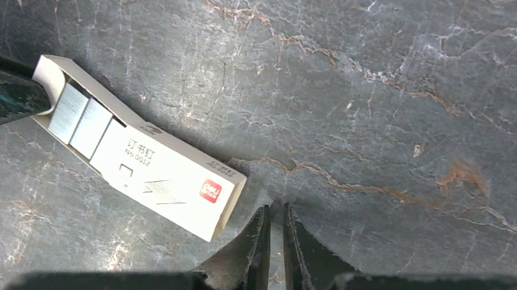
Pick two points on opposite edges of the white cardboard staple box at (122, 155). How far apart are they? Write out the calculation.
Real size ≈ 3.2 cm
Opposite edges: (106, 180), (146, 121)
Apparent size = √((146 - 106)² + (180 - 121)²) = 71 px
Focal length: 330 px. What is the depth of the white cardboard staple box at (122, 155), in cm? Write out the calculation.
Distance from the camera = focal length · real size / apparent size = 330 · 3.2 / 71 = 14.9 cm
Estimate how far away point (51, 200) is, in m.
0.181
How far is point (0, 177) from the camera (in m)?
0.184
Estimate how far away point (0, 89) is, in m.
0.137
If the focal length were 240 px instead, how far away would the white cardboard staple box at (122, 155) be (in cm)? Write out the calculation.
Distance from the camera = focal length · real size / apparent size = 240 · 3.2 / 71 = 10.8 cm
